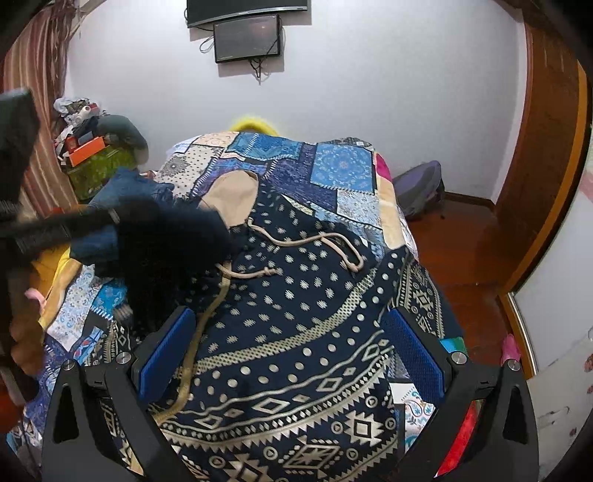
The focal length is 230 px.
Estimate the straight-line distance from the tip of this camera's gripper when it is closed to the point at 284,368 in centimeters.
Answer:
9.5

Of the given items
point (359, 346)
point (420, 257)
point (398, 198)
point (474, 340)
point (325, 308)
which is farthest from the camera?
point (398, 198)

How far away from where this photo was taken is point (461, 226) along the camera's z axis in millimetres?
1323

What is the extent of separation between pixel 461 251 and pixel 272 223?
1.35 m

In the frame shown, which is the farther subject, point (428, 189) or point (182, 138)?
point (182, 138)

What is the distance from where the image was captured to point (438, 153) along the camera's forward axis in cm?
132.5

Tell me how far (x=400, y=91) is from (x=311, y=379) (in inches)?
61.83

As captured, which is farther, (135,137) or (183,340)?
(135,137)

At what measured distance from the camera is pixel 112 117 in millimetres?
1036

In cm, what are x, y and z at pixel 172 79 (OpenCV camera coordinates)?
(-78.4, -111.2, 107.8)

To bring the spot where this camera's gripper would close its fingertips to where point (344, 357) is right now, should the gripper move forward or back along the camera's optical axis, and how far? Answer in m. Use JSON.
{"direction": "forward", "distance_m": 0.079}

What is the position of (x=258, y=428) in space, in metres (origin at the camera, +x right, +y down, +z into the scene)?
(-0.024, 0.138, 0.132)

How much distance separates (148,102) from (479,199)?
280.9cm

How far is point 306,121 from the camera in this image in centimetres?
130.5

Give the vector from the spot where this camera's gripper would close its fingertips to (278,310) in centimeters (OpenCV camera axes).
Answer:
(-1.4, 4.1, 13.6)

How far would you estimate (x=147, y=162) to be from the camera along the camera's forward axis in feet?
4.92

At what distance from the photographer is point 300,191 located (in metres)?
0.55

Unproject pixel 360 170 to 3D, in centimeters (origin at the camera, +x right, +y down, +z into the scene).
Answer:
(22.6, -24.1, 68.0)

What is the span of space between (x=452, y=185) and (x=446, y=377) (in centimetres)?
199.3

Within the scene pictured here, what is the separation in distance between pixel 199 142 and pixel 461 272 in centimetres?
142.0

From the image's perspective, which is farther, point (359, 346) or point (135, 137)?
point (135, 137)

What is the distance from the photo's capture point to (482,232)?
127.7cm

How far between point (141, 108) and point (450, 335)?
6.473ft

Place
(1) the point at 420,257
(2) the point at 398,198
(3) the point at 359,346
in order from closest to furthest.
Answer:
(3) the point at 359,346 → (1) the point at 420,257 → (2) the point at 398,198

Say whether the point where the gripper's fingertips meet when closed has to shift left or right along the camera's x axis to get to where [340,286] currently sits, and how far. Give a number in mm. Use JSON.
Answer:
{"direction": "right", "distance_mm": 63}

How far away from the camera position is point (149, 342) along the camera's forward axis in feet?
0.24

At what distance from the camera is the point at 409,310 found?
27.2 cm
